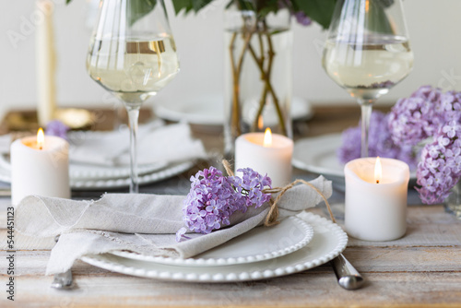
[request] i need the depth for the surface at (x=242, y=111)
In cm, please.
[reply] 129.2 centimeters
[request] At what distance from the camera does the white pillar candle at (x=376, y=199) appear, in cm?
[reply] 98.8 centimeters
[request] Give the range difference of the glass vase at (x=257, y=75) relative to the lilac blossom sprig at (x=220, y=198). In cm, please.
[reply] 36.7 centimeters
